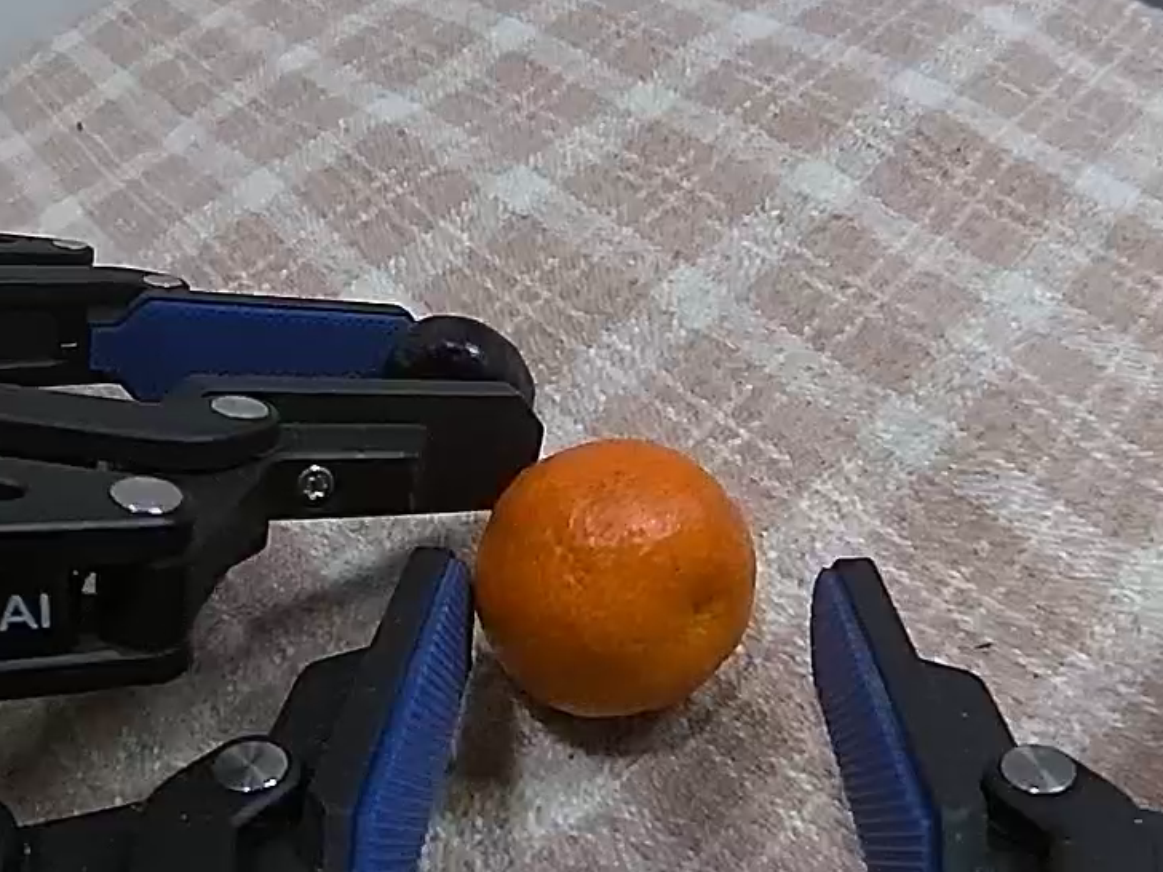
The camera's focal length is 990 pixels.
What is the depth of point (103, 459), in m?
0.092
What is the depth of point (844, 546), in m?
0.147
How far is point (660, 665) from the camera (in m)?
0.116
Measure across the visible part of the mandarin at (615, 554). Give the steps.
Real size ≈ 3.6 cm
Edges: (615, 438), (615, 719)
Size in pixels = 719 − 438 = 281 px
